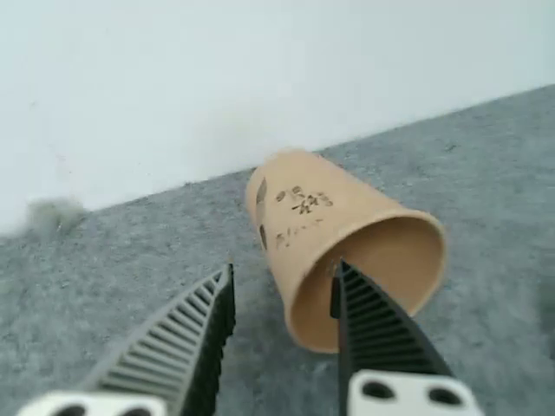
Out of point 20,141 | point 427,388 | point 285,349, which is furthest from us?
point 20,141

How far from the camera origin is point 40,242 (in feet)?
0.97

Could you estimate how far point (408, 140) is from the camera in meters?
0.33

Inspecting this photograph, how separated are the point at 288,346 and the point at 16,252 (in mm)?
218

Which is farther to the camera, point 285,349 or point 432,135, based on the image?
point 432,135

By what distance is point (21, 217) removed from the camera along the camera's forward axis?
31.9 cm

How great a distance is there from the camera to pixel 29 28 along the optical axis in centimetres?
24.3

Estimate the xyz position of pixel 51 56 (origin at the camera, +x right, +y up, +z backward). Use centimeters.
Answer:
(-14.8, 10.1, -25.6)

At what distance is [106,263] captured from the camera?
0.905 ft

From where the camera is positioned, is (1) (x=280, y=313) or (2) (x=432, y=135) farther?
(2) (x=432, y=135)

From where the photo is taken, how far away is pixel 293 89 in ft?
1.07

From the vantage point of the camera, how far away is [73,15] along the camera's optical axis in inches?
9.71

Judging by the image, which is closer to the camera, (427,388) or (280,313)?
(427,388)

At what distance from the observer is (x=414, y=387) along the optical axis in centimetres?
7.4

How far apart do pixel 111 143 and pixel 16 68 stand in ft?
0.25

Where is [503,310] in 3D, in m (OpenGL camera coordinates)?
(0.121, -0.053, -0.210)

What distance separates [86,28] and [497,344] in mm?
303

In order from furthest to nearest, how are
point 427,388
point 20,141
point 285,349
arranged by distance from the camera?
point 20,141
point 285,349
point 427,388

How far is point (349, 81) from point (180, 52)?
144mm

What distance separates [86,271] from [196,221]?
82mm

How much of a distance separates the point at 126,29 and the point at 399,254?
226mm

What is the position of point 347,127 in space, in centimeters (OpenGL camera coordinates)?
(6.7, 7.9, -37.2)

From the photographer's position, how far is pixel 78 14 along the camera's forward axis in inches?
9.74
